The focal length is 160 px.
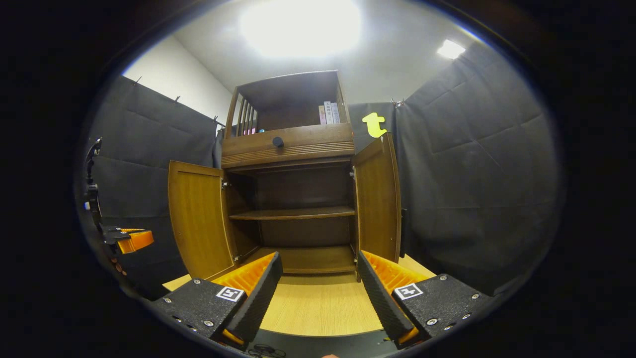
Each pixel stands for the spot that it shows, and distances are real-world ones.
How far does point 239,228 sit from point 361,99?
166.8 centimetres

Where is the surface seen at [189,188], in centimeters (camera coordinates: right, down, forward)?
(-43.1, 2.1, 40.5)

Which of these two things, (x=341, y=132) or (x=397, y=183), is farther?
(x=341, y=132)

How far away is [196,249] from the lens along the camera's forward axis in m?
0.39

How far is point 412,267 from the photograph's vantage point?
595 mm

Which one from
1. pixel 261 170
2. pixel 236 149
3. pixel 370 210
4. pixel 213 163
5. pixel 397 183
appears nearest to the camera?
pixel 397 183

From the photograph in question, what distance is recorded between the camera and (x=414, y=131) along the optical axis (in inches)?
40.50

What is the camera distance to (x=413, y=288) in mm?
60

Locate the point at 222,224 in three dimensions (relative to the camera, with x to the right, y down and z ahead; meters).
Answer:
(-0.405, 0.199, 0.563)

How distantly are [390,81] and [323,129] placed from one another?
153.1 cm

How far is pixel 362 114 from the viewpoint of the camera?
54.49 inches

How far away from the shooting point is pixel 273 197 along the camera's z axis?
3.098 feet

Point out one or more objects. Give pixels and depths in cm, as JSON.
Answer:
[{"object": "shoe cabinet", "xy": [290, 198], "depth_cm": 93.4}]

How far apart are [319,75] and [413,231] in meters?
1.28

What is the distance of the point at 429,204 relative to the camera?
2.772 feet

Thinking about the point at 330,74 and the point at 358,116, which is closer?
the point at 330,74

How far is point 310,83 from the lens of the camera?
0.74 meters

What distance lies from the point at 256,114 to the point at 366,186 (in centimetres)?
95.9
